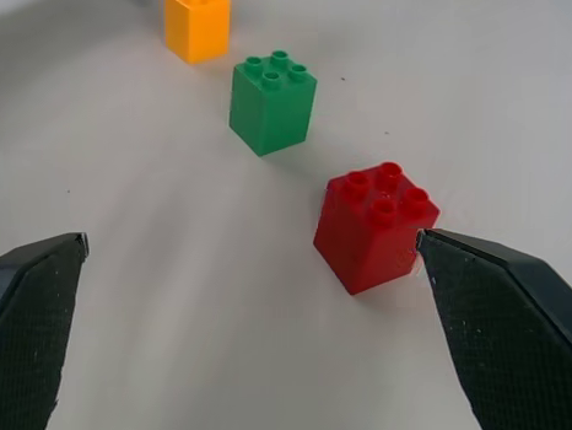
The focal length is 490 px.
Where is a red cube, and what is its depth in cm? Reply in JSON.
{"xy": [374, 211], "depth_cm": 17.4}
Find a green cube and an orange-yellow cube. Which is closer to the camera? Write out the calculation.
Green cube: pixel (273, 89), depth ≈ 23.7 cm
Orange-yellow cube: pixel (197, 6), depth ≈ 30.1 cm
Comparison: 23.7 < 30.1
Closer: green cube
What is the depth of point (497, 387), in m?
0.07
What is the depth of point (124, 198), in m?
0.23
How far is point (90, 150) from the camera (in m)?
0.26
